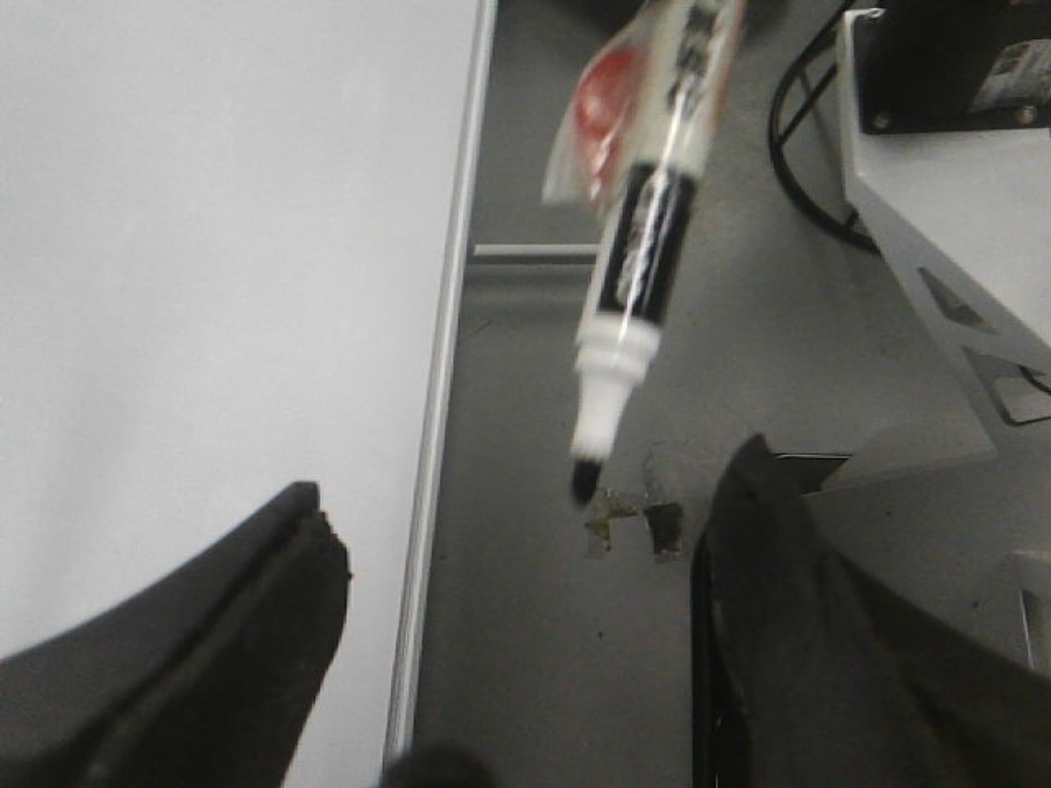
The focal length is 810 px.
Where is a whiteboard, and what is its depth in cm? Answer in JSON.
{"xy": [232, 171], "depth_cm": 40.6}
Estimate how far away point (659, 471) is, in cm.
107.9
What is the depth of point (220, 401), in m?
0.379
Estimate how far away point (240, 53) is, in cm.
42.3
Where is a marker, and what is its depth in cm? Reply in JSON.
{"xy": [695, 32], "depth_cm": 15.7}
